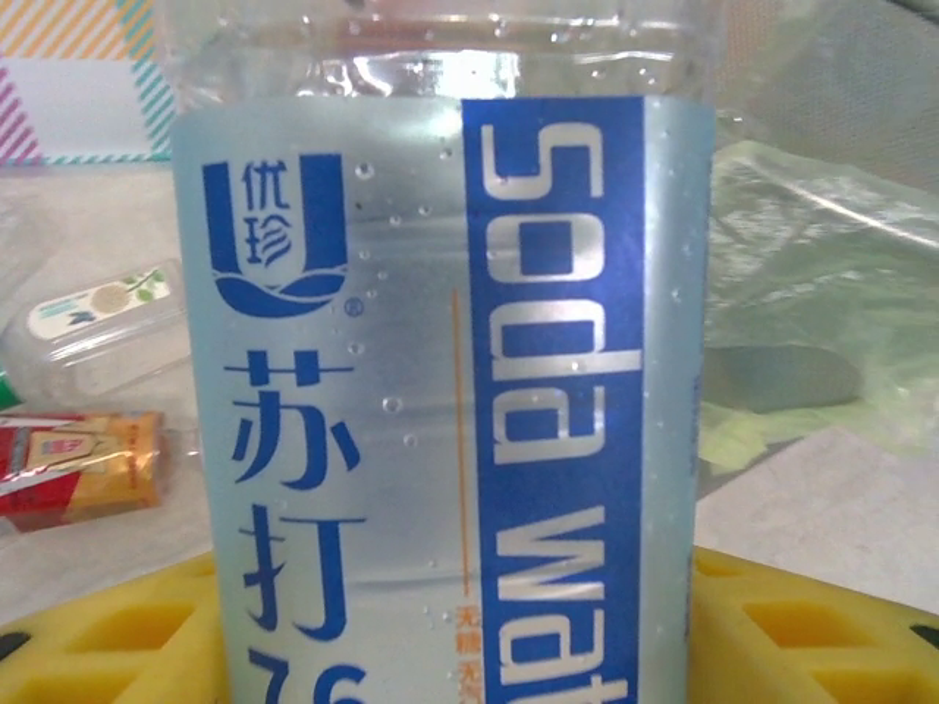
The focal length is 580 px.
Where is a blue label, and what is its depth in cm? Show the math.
Location: (555, 167)
Edges: (476, 402), (642, 399)
Apparent size = sqrt((642 - 476)^2 + (402 - 399)^2) = 166 px
Actual size ≈ 1.5 cm
Distance = focal length * actual size / apparent size = 580 * 1.5 / 166 = 5.2 cm
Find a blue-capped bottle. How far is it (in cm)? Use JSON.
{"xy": [442, 198], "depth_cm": 4.7}
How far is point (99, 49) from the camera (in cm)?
45.7
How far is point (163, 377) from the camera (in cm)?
39.3
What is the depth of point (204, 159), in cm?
4.8
